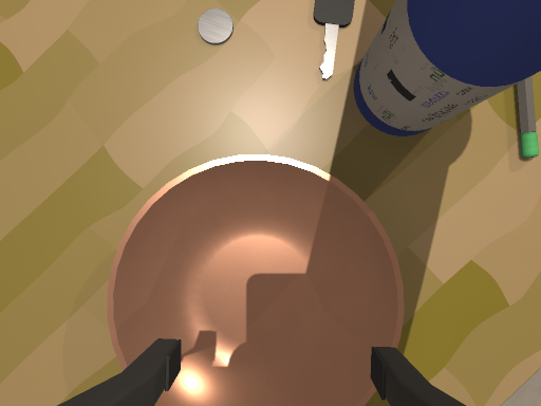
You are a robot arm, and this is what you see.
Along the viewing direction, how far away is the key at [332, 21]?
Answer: approximately 20.9 cm
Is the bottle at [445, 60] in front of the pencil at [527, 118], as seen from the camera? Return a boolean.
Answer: true
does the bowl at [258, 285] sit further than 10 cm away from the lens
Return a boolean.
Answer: true
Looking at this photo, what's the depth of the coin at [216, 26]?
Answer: approximately 21.0 cm
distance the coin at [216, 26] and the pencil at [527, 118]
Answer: approximately 18.1 cm
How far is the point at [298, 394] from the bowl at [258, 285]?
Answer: approximately 5.9 cm
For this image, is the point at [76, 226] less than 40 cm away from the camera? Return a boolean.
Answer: true
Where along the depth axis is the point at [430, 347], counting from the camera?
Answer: approximately 20.8 cm
